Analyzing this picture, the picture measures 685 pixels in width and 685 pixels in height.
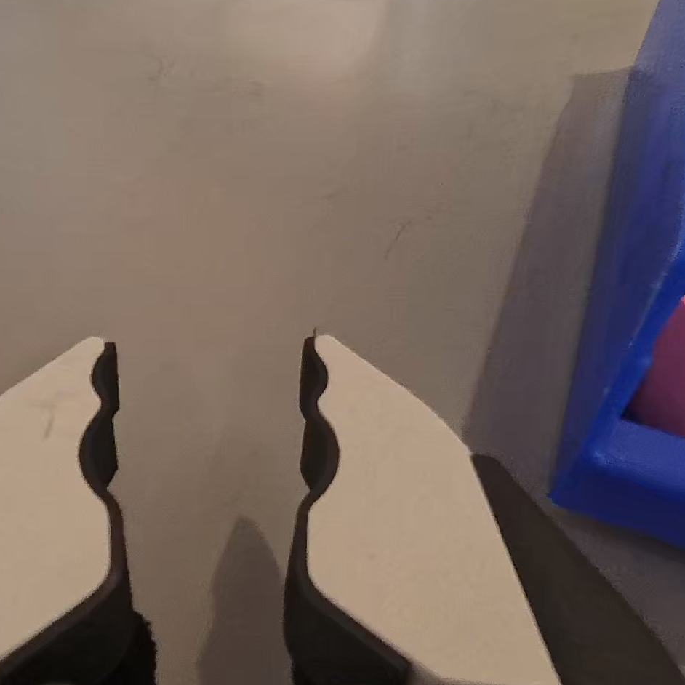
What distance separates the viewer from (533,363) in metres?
0.232

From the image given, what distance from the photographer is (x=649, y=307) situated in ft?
0.421

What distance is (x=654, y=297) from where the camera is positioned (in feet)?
0.418

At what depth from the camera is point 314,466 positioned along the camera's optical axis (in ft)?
0.339

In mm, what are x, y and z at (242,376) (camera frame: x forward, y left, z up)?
(217, 40, -13)

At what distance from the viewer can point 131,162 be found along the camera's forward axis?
0.958 ft

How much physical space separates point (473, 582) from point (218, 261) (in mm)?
202

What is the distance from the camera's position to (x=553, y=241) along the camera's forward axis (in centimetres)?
27.4

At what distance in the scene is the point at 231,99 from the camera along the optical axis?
33.0 cm

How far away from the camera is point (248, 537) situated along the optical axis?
17.9 cm

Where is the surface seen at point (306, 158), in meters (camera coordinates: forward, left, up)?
(0.301, 0.023, 0.090)

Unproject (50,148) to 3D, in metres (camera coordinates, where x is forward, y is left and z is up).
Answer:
(0.296, 0.158, 0.104)

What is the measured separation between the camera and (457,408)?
0.217 m
